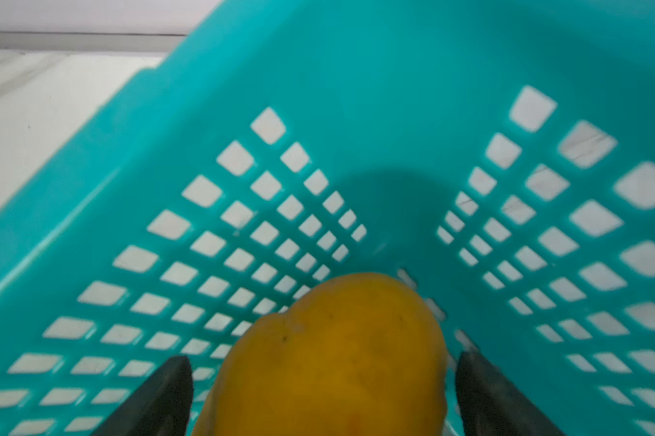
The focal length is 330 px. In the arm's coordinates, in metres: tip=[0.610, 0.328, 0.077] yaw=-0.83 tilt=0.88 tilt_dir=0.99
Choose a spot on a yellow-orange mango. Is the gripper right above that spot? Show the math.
Yellow-orange mango: pixel (329, 381)
Going straight down, the gripper lands at: (316, 370)
Gap right in the image ~ 0.006 m
Gap up in the image ~ -0.002 m
Image right, in the arm's axes = (cos(yaw), sin(yaw)) = (cos(-0.83), sin(-0.83)) = (0.675, -0.738)
Image up, in the arm's axes = (-sin(yaw), cos(yaw)) = (0.738, 0.675)
Move = gap right * image right + gap up * image up = 0.006 * (0.675, -0.738) + (-0.002) * (0.738, 0.675) = (0.003, -0.006) m
New position = tip + move = (0.610, 0.328) + (0.003, -0.006) = (0.613, 0.322) m
Length of the move = sqrt(0.003**2 + (-0.006)**2) = 0.007 m
Lined up (within 0.02 m)? 0.007 < 0.02, so yes
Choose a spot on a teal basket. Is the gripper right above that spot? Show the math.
Teal basket: pixel (415, 2)
Going straight down, the gripper lands at: (316, 370)
Gap right in the image ~ 0.035 m
Gap up in the image ~ 0.063 m
Image right, in the arm's axes = (cos(yaw), sin(yaw)) = (cos(-0.83), sin(-0.83)) = (0.675, -0.738)
Image up, in the arm's axes = (-sin(yaw), cos(yaw)) = (0.738, 0.675)
Move = gap right * image right + gap up * image up = 0.035 * (0.675, -0.738) + 0.063 * (0.738, 0.675) = (0.070, 0.017) m
New position = tip + move = (0.610, 0.328) + (0.070, 0.017) = (0.680, 0.345) m
Length of the move = sqrt(0.070**2 + 0.017**2) = 0.072 m
Lined up (within 0.02 m)? 0.072 >= 0.02, so no
